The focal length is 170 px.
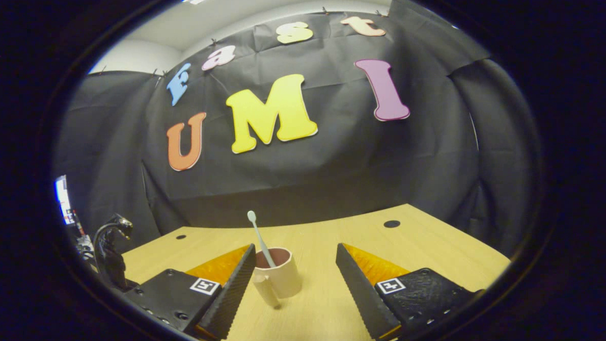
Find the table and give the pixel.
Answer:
[428, 253]

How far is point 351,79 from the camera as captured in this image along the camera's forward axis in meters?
0.527

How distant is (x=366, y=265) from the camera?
9.5 centimetres

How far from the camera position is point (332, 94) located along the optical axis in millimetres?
554

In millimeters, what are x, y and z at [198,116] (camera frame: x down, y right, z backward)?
(-320, -527, -672)

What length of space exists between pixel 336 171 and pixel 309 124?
8.56 inches

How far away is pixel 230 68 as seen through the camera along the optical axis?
2.132 ft

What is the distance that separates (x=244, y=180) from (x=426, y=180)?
727mm

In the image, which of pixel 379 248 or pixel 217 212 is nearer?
pixel 379 248

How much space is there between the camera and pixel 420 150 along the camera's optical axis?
499 mm

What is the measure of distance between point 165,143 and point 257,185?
27.11 inches

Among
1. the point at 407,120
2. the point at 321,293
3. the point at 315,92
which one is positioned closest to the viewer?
the point at 321,293

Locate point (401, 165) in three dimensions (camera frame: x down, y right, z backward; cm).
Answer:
(-2.2, 36.2, -52.8)

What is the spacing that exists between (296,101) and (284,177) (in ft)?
1.103

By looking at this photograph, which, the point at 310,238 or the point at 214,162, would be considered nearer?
the point at 310,238

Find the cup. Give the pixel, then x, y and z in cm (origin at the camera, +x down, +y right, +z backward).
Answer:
(280, 276), at (19.1, -3.4, -20.9)

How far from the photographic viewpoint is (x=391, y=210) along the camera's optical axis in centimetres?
54.6

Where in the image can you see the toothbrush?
(257, 235)

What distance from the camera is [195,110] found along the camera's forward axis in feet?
2.227

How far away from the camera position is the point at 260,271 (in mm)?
205
